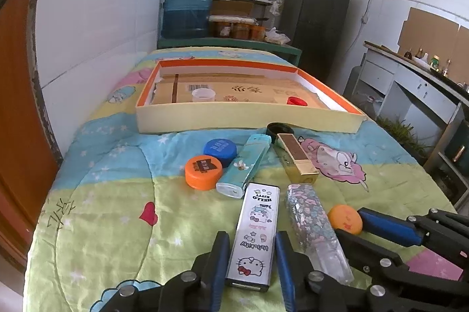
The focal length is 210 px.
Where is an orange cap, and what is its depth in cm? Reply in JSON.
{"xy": [202, 169], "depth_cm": 15.4}
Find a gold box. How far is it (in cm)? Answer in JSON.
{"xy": [299, 168], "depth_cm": 16.8}
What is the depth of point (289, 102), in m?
0.280
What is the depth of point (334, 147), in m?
0.235
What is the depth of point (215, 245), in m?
0.104
